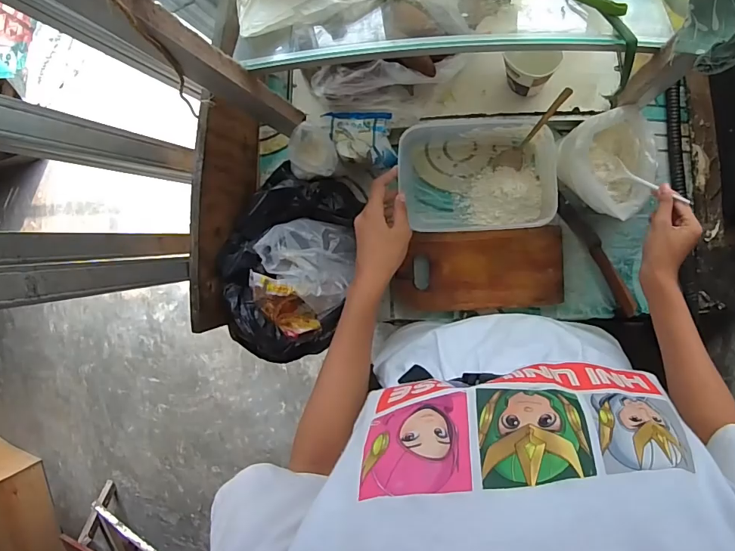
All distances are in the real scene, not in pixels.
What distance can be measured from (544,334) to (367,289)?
191 mm

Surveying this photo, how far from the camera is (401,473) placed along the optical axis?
0.246 m

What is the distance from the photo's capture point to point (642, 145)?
1.582 feet

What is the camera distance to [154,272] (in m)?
0.513

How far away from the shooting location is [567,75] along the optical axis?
0.547 m

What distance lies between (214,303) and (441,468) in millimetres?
414

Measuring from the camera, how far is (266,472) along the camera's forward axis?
0.365 metres

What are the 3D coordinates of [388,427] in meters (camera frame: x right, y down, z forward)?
(0.010, 0.095, 0.282)

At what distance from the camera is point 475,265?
2.040ft

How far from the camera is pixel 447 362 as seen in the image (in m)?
0.446

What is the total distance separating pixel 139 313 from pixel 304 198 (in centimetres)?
134.8

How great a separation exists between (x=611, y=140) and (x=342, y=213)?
36.6 cm

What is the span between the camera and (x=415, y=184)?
0.641 metres

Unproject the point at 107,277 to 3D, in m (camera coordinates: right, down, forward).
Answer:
(-0.276, 0.009, 0.434)

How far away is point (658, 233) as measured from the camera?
1.409 ft

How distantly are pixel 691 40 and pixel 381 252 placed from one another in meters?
0.373

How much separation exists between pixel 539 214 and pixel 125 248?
1.865ft

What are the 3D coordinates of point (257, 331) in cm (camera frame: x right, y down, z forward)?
(-13.5, 6.9, 55.5)
